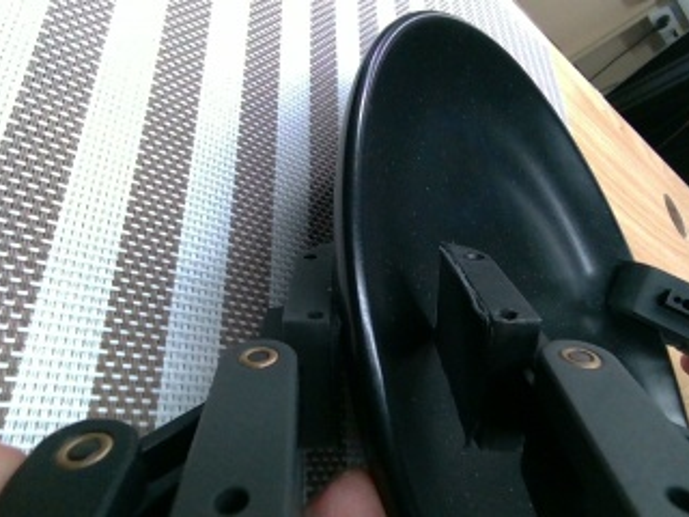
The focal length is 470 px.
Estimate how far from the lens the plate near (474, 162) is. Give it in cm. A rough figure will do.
Close to 18 cm.
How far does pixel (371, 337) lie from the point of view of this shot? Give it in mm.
I'd estimate 70 mm.
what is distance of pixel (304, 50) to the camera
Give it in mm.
151 mm from the camera.
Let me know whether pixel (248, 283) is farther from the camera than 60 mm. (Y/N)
Y.
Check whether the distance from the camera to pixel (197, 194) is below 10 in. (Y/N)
Y.
